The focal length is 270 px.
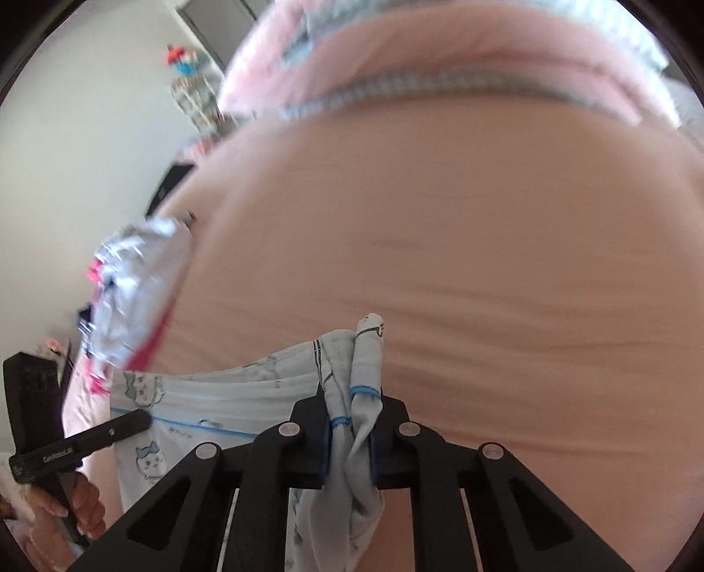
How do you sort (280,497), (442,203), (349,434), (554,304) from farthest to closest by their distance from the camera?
(442,203) > (554,304) > (349,434) > (280,497)

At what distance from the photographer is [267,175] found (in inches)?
15.02

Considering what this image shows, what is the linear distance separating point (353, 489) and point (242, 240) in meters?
0.281

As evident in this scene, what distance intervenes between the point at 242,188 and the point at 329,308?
33.4 cm

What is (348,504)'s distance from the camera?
0.076m

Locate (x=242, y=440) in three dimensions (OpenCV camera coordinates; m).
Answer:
(-0.066, 0.084, 0.143)

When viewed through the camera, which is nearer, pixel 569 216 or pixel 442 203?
pixel 569 216

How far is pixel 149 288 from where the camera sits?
12.23 inches

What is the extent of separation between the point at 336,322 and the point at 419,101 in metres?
0.394

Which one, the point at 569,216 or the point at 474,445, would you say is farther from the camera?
the point at 569,216

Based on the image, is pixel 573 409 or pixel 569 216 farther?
pixel 569 216

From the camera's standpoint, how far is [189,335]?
0.773 feet

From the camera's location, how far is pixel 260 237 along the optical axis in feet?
0.897

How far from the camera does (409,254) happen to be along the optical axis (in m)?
0.179

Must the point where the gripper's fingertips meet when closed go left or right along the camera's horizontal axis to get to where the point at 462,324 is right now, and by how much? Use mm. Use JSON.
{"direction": "right", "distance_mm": 58}

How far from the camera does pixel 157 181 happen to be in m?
1.550

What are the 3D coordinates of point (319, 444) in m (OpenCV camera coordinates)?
(-0.010, 0.044, 0.076)

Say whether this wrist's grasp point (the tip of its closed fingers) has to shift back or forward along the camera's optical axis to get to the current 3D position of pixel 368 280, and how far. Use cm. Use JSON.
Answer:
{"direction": "forward", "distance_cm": 5.2}

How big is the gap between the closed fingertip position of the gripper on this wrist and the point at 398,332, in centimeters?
3.9

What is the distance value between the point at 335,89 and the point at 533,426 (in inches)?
23.32

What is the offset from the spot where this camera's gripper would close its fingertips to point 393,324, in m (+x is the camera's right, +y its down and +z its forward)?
(0.023, -0.025, 0.027)

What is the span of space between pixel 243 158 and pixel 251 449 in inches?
24.98

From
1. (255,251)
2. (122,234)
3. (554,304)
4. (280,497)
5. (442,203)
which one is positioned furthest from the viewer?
(122,234)

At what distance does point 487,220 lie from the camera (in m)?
0.168

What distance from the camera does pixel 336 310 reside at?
0.585 ft

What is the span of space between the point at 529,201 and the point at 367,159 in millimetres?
185

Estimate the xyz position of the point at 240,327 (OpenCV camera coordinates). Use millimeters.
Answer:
(-90, 20, 209)
